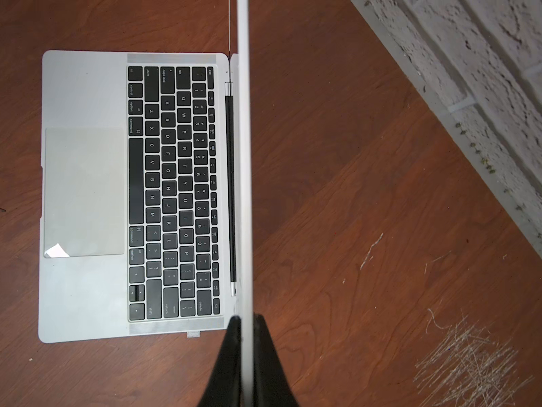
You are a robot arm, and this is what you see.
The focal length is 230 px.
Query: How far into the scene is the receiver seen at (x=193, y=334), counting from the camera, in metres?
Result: Roughly 0.260 m.
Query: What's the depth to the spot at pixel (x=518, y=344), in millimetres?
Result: Its depth is about 337 mm.
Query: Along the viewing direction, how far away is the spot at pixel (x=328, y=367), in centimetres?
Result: Roughly 28.9 cm.
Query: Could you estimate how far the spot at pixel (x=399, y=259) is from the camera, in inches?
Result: About 12.3 in from the camera.
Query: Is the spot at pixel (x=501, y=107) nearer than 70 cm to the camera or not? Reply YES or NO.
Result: YES
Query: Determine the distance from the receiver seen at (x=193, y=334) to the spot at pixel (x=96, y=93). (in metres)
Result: It comes to 0.290 m.
